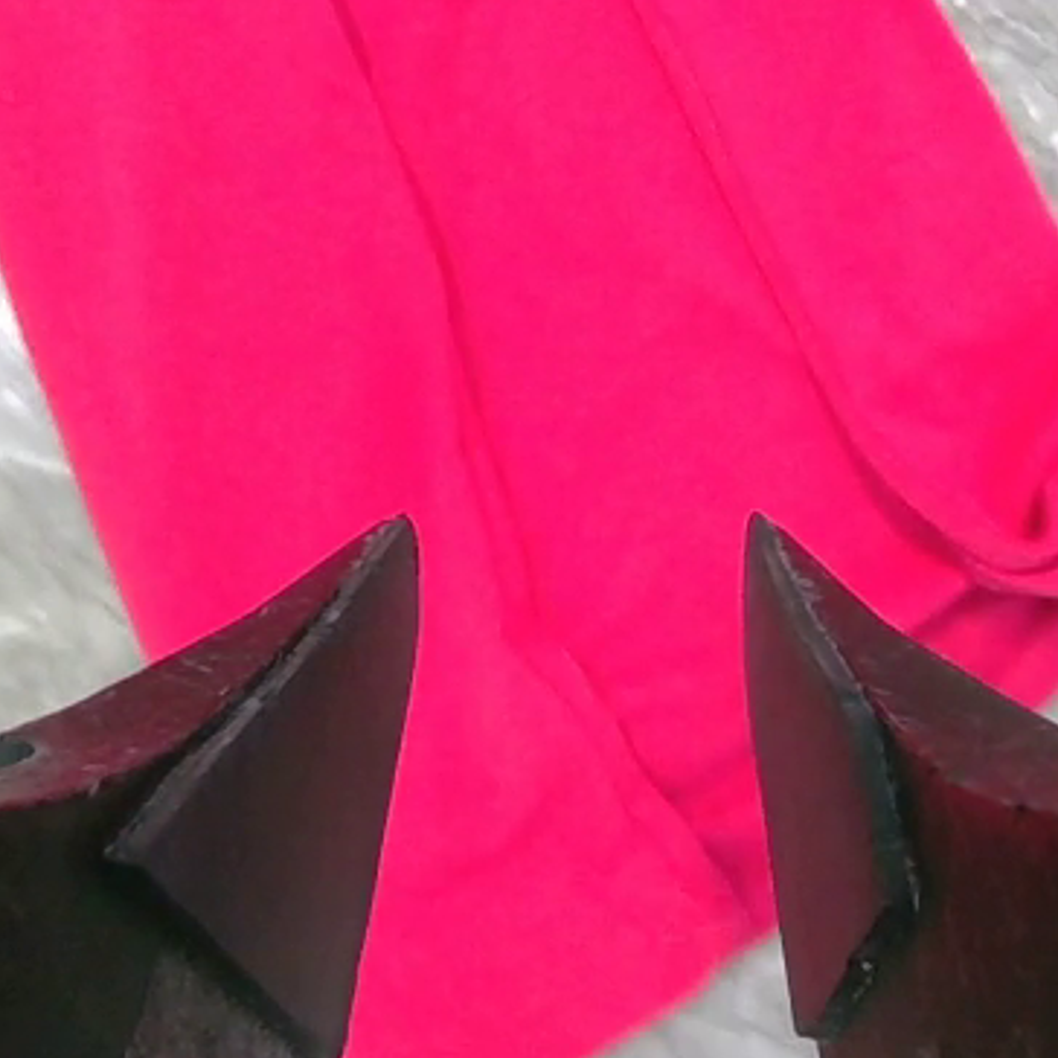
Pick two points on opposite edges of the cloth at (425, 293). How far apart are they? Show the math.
Physical size ≈ 24.5 cm
Opposite edges: (71, 455), (960, 50)
Size in pixels = √((960 - 71)² + (455 - 50)²) = 977 px
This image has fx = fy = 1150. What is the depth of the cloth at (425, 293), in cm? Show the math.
Depth = focal length · physical size / size in pixels = 1150 · 24.5 / 977 = 28.8 cm
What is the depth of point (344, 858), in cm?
11.0
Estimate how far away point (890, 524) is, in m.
0.293
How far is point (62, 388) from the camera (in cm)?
27.6
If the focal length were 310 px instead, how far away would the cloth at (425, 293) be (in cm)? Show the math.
Depth = focal length · physical size / size in pixels = 310 · 24.5 / 977 = 7.8 cm
